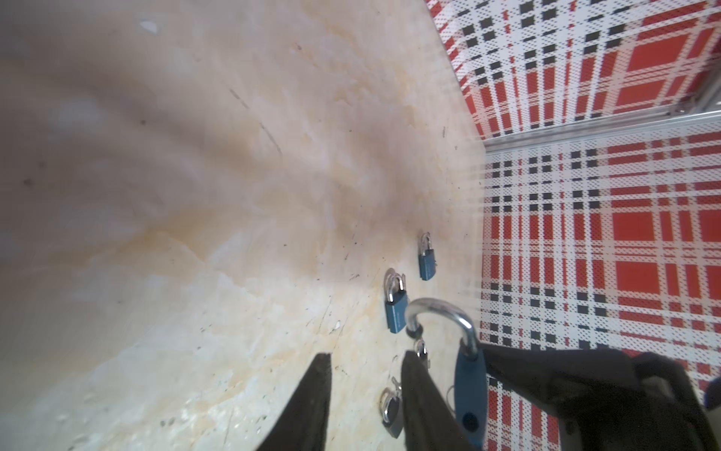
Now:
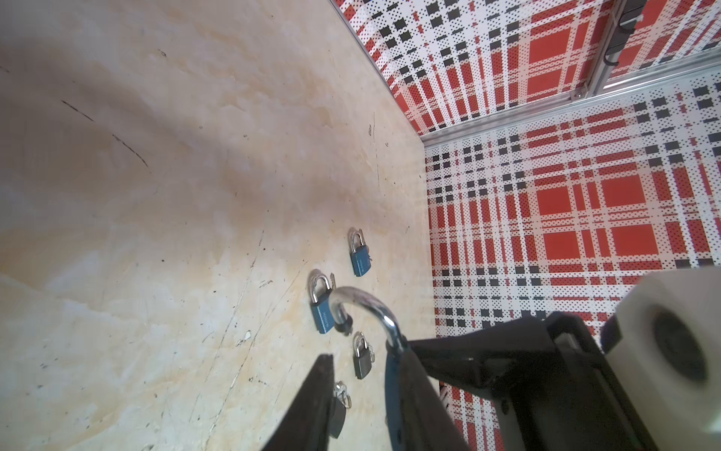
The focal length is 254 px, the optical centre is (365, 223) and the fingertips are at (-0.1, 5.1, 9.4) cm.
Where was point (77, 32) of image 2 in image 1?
[244, 25]
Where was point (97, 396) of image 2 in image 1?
[234, 363]
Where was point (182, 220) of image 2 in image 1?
[300, 208]
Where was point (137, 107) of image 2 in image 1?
[278, 98]
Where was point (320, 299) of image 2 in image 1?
[395, 299]
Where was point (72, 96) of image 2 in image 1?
[236, 85]
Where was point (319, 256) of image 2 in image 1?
[395, 256]
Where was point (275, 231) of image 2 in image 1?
[365, 227]
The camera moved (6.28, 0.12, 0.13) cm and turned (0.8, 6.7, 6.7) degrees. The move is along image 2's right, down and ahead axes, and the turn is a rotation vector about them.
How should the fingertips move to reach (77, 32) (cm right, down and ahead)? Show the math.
Same point in image 1: (244, 25)
Lens distortion: small
With the camera's turn undone = (244, 25) rotated by (-0.8, -6.7, -6.7) degrees = (183, 35)
Shift in x = 183 - 77 = 106 px
Pixels from centre = 183 - 365 = -182 px
Depth = (focal length × move right - pixels from centre × move ahead) / shift = (254 × 6.28 - (-182) × 0.13) / 106 = (1595.12 - (-23.66)) / 106 = 1618.78 / 106 = 15.3 cm
Right of the camera ≈ -17.4 cm
Down from the camera ≈ -10.7 cm
Offset = (right, down, depth) - fingertips = (-17.4, -10.7, 15.3) - (-0.1, 5.1, 9.4) = (-17.3, -15.8, 5.9) cm
Would the fingertips close on that exact spot? no
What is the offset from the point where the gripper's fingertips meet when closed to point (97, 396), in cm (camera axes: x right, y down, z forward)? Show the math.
Same point in image 1: (234, 363)
Lens distortion: small
With the camera's turn undone = (234, 363) rotated by (-0.8, -6.7, -6.7) degrees = (212, 395)
Shift in x = 212 - 97 = 115 px
Pixels from centre = 212 - 365 = -153 px
Depth = (focal length × move right - pixels from centre × move ahead) / shift = (254 × 6.28 - (-153) × 0.13) / 115 = (1595.12 - (-19.89)) / 115 = 1615.01 / 115 = 14.0 cm
Right of the camera ≈ -14.8 cm
Down from the camera ≈ 8.9 cm
Offset = (right, down, depth) - fingertips = (-14.8, 8.9, 14.0) - (-0.1, 5.1, 9.4) = (-14.7, 3.8, 4.6) cm
Would the fingertips close on that exact spot? no
